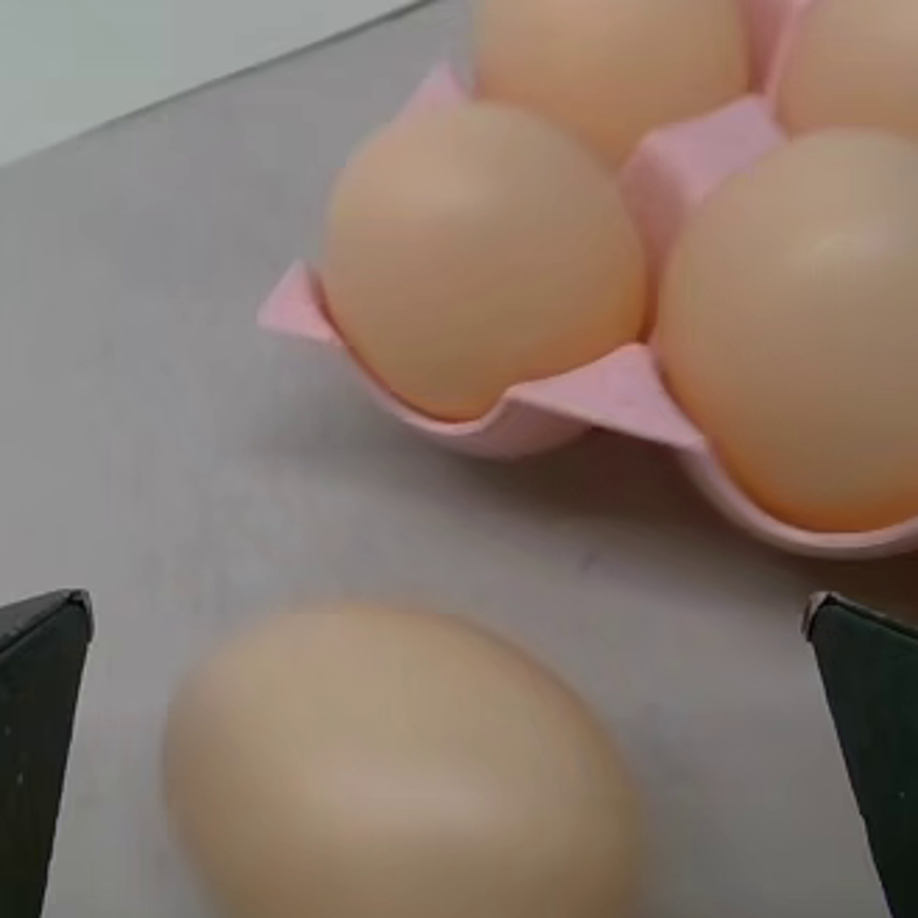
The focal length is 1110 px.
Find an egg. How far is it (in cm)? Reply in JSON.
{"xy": [405, 807], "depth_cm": 9.6}
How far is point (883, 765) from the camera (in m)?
0.090
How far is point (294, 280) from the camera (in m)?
0.148
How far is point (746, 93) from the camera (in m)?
0.152
